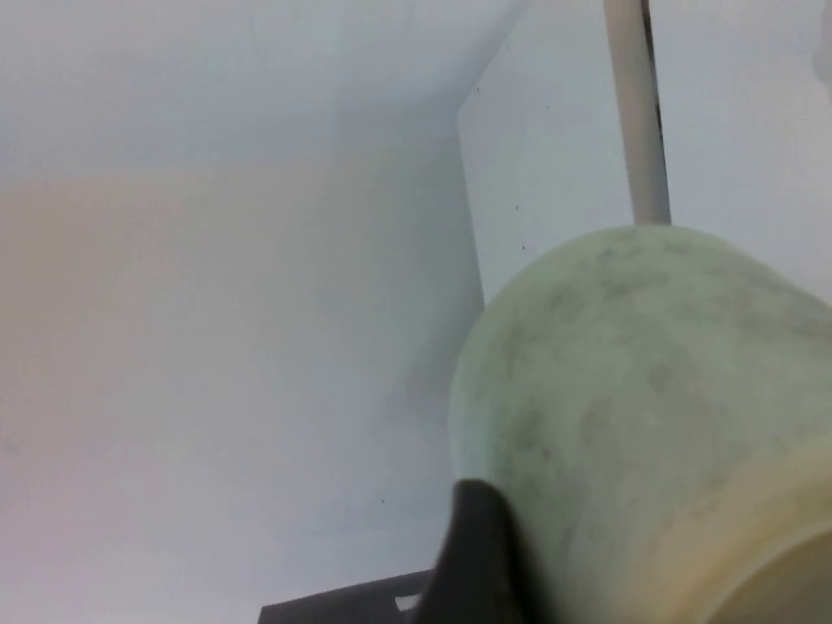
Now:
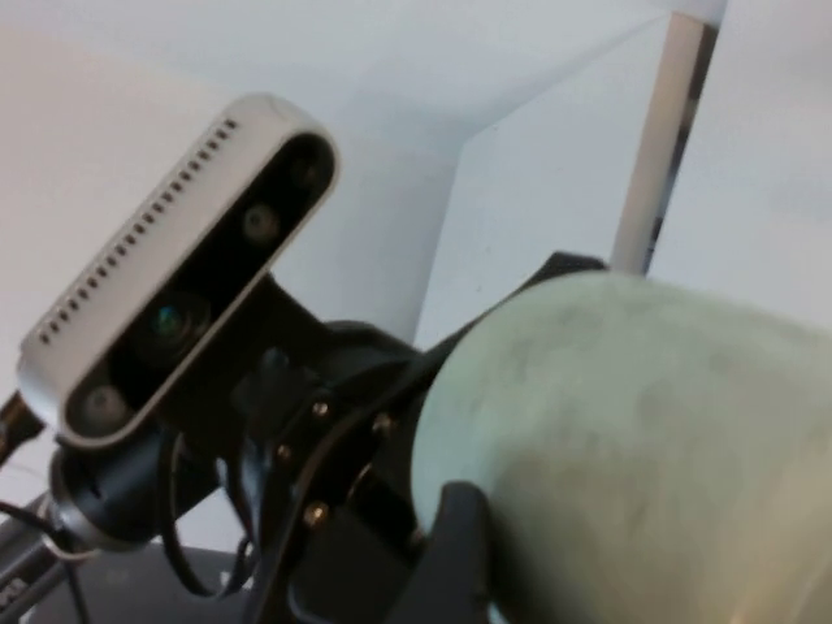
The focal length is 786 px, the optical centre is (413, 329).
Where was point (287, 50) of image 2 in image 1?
[256, 99]
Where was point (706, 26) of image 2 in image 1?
out of view
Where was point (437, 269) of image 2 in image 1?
[479, 240]
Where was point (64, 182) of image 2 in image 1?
[116, 302]
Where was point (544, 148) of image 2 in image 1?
[528, 87]
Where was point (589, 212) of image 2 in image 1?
[592, 132]
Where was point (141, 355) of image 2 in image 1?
moved
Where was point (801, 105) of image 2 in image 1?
out of view
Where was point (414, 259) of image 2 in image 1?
[455, 239]
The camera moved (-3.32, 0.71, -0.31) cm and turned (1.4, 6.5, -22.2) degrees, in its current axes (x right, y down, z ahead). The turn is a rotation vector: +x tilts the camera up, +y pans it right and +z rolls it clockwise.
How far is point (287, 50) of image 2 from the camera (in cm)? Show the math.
Same point in image 1: (256, 99)
Lens distortion: small
With the camera's turn undone = (256, 99) rotated by (-1.4, -6.5, 22.2) degrees = (262, 54)
Disparity in x = 262 - 287 = -25 px
Pixels from centre = 262 - 413 = -151 px
Depth = (focal length * move right - pixels from centre * move ahead) / disparity = (786 * (-3.32) - (-151) * (-0.31)) / (-25) = (-2609.52 - 46.81) / (-25) = -2656.33 / (-25) = 106.3 cm
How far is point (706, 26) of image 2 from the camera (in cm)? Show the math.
Same point in image 1: out of view, so can't triangulate
Depth: about 74.4 cm
